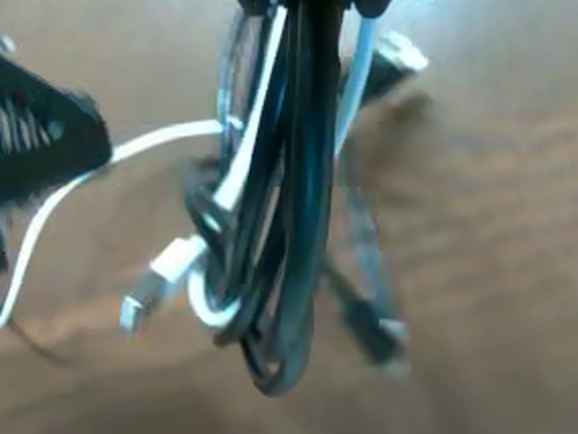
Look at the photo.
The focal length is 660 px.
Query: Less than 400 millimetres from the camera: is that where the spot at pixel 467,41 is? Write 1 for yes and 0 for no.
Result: 1
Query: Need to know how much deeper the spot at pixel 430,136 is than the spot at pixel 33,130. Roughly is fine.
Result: Around 145 millimetres deeper.
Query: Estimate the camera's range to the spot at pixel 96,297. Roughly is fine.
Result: Its depth is about 337 millimetres.
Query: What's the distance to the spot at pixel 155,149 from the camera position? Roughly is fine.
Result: 323 millimetres from the camera.
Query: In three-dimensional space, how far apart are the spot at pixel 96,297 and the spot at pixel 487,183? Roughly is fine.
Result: approx 199 millimetres
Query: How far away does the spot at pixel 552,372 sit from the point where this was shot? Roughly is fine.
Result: 291 millimetres or so.
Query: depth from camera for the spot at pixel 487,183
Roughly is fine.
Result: I'd estimate 290 millimetres.
